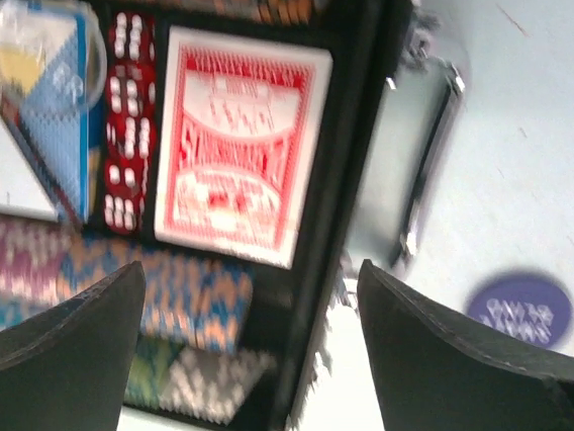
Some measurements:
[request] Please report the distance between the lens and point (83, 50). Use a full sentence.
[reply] The z-distance from the camera to point (83, 50) is 17.2 cm.
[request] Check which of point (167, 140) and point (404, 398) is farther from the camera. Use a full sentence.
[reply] Given point (167, 140) and point (404, 398), the farther one from the lens is point (167, 140).
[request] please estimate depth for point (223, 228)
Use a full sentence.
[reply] From the look of it, point (223, 228) is 19.5 cm from the camera.
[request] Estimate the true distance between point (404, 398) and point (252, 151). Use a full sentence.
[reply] In the real scene, point (404, 398) and point (252, 151) are separated by 11.3 cm, point to point.
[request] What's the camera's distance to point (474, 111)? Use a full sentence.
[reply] In this image, the depth of point (474, 111) is roughly 19.3 cm.
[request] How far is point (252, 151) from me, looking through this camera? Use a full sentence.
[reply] Point (252, 151) appears at a camera distance of 18.3 cm.
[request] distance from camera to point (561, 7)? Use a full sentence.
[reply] Along the camera's viewing axis, point (561, 7) is 17.8 cm out.
